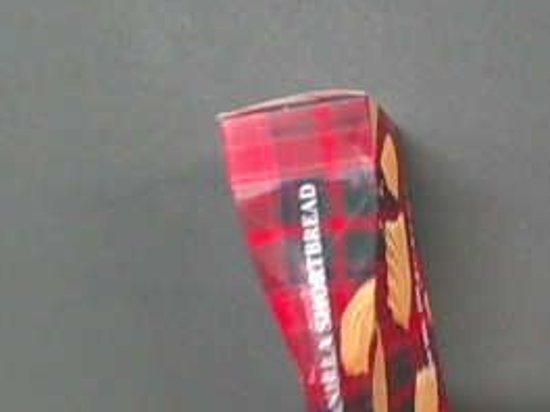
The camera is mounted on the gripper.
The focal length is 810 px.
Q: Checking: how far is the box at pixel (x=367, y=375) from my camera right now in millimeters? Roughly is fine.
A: The camera is 213 mm from the box at pixel (x=367, y=375).
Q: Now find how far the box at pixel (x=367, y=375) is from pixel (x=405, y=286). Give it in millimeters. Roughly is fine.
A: About 70 mm apart.
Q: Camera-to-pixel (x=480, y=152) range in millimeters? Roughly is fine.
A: It's roughly 315 mm from the lens.
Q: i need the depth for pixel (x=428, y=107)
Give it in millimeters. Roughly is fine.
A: The camera is 319 mm from pixel (x=428, y=107).
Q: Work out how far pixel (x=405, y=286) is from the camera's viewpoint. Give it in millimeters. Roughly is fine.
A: 277 mm.
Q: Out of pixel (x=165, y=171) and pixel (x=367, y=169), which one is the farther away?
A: Pixel (x=165, y=171) is the more distant one.
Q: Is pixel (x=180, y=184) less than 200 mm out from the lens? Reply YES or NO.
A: NO.
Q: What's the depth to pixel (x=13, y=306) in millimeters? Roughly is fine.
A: Estimated at 349 mm.
